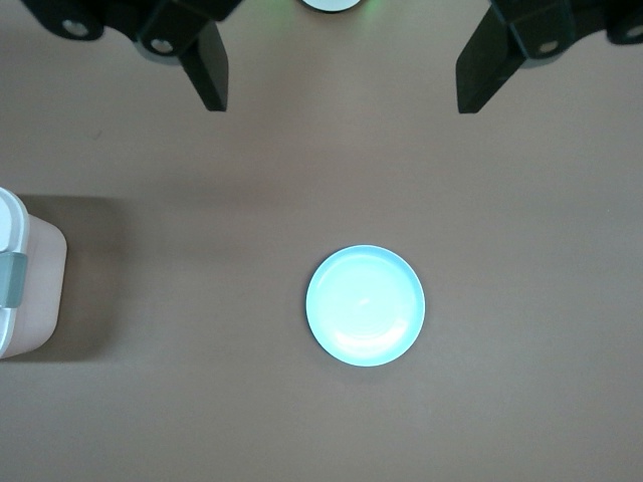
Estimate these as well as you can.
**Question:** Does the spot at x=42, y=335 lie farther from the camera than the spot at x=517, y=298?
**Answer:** no

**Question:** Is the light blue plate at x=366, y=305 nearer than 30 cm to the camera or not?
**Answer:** no

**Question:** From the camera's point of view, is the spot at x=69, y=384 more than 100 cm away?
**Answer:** no

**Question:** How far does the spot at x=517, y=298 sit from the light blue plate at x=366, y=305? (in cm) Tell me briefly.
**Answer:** They're about 25 cm apart.

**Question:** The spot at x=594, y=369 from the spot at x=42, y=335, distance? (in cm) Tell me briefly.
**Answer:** I get 84 cm.

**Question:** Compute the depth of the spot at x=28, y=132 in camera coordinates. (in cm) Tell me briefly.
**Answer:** The spot at x=28, y=132 sits about 64 cm away.

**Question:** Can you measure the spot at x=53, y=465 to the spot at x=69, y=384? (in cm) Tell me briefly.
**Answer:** I'd say 11 cm.

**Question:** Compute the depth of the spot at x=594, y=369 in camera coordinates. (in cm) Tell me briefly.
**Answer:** The camera is 62 cm from the spot at x=594, y=369.

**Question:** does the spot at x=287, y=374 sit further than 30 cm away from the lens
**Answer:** yes

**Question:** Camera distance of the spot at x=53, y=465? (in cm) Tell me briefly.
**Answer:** 55 cm or so.

